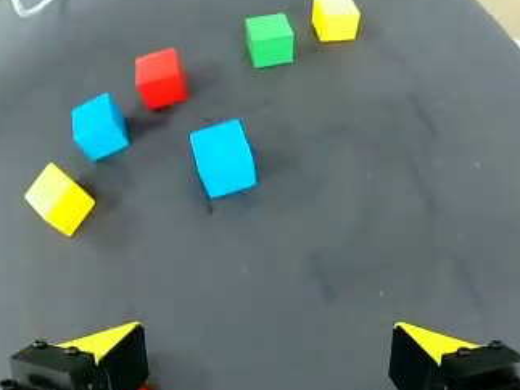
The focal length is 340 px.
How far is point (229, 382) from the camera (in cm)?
16.3
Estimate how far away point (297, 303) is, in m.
0.180
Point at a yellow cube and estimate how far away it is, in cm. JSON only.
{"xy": [53, 195], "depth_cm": 17.2}
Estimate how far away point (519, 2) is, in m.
1.579
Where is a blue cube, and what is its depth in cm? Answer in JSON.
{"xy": [222, 152], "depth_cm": 18.2}
